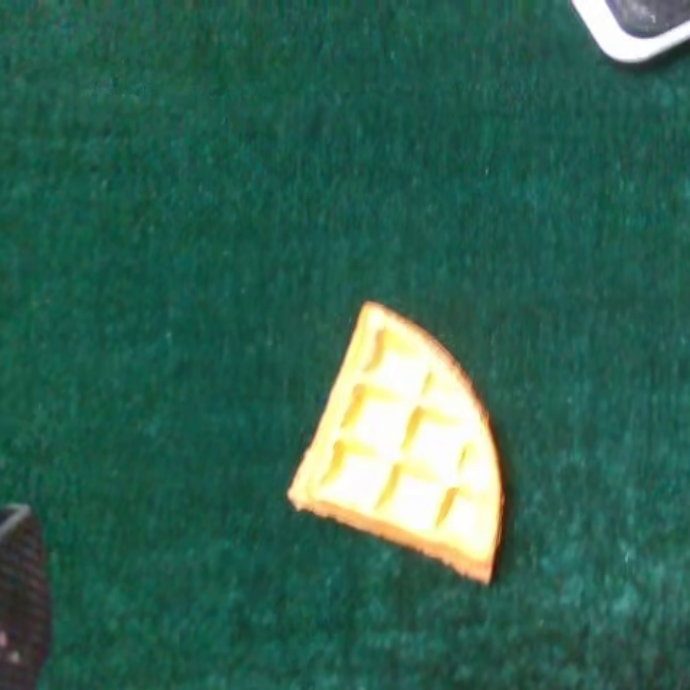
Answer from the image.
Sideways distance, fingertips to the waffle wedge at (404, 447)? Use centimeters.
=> Lining my fingers up with the waffle wedge at (404, 447) takes a sideways move of 1.1 cm to the right.
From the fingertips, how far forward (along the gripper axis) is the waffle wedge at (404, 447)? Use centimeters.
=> The approach depth from the fingertips to the waffle wedge at (404, 447) is about 19.1 cm.
